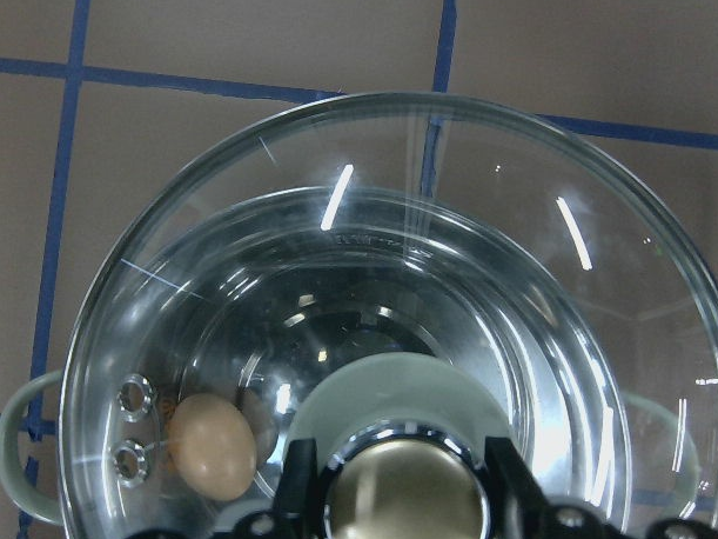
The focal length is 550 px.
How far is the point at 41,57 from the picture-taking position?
36.6 centimetres

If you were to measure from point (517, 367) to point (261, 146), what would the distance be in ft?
0.462

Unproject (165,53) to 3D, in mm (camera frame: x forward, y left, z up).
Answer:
(365, 129, 144)

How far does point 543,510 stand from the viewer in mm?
115

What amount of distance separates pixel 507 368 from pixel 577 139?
0.099m

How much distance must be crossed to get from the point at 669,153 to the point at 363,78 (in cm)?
20.6

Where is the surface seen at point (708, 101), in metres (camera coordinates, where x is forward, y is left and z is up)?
(0.358, -0.230, 0.110)

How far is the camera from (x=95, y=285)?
7.83 inches

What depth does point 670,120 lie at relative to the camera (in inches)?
14.11

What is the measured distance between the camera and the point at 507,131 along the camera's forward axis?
0.685 ft

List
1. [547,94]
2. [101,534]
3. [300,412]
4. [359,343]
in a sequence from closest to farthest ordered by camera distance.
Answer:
[300,412] < [101,534] < [359,343] < [547,94]

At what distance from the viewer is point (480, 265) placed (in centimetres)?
22.8

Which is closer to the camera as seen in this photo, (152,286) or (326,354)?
(152,286)

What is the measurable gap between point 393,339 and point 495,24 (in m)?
0.239

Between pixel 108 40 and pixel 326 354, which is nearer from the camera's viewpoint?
pixel 326 354

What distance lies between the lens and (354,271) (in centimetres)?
23.6

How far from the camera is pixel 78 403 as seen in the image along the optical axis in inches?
7.93

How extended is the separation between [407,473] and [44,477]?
1.086ft

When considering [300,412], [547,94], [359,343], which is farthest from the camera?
[547,94]

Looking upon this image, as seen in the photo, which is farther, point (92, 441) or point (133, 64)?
point (133, 64)

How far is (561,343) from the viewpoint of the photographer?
22.3 cm

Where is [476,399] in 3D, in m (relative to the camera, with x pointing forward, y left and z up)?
(0.163, -0.035, -0.039)

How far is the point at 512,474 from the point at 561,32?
0.322 metres
